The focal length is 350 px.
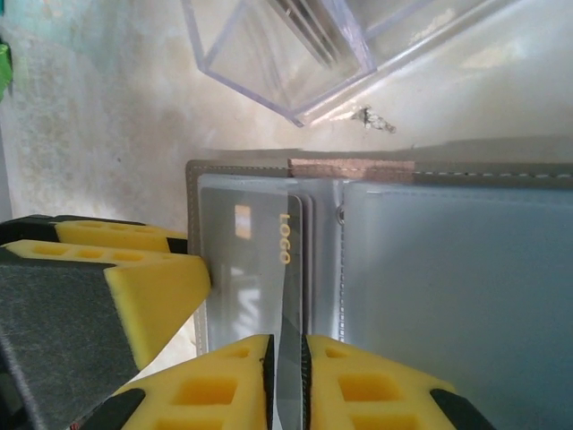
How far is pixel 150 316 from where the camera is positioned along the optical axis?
0.11m

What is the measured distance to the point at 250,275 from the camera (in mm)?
126

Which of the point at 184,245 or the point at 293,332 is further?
the point at 184,245

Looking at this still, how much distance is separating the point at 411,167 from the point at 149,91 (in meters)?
0.15

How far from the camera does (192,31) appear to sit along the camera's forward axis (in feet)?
0.49

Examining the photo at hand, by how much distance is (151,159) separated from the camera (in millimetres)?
190

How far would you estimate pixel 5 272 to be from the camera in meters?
0.10

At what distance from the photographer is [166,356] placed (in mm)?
212

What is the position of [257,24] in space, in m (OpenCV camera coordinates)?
(-0.010, -0.067, 0.122)

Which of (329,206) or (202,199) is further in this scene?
(202,199)

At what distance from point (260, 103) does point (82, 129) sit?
19.9 centimetres

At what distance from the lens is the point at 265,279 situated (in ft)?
0.39

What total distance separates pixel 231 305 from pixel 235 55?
95 mm

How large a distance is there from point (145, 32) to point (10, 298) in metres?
0.14

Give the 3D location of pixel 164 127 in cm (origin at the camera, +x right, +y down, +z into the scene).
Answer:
(-6.1, -4.6, 17.6)

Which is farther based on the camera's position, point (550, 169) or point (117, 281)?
point (117, 281)

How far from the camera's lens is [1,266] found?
95 millimetres
